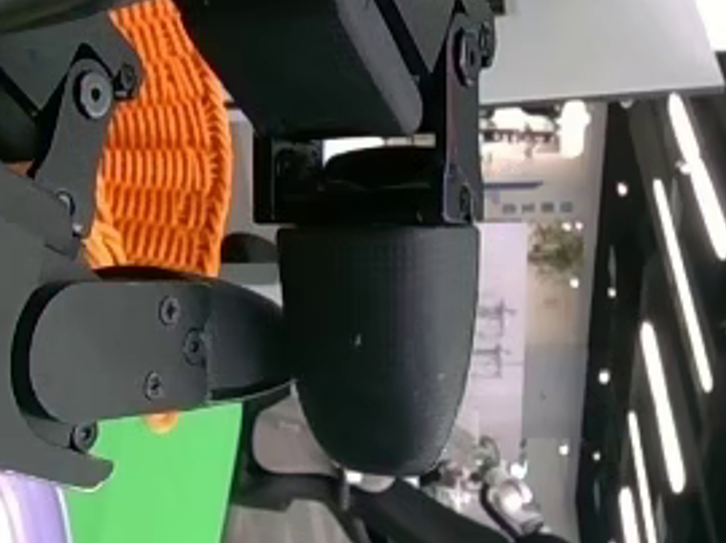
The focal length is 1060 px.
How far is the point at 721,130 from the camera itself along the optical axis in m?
6.126

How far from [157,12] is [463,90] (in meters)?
0.392

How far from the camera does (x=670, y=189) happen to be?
604.1cm

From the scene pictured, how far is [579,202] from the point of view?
5.796 meters

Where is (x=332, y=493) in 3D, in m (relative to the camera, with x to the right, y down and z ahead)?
(-0.058, 0.406, 1.967)

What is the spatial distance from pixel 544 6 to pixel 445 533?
1.099m

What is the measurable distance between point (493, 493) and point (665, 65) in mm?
1430

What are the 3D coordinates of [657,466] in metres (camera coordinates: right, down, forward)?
(1.842, 1.214, 6.709)

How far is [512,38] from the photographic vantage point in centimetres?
150.5

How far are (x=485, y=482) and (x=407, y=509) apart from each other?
566mm

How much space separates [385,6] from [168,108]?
434mm

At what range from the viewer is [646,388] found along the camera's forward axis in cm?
650.4

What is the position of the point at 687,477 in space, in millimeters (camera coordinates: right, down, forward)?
(2019, 1277, 6682)

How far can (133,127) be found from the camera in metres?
0.532

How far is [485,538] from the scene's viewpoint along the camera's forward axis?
2224 mm

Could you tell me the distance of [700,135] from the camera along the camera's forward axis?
20.032 ft

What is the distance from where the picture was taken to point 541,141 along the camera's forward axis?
570.0 centimetres
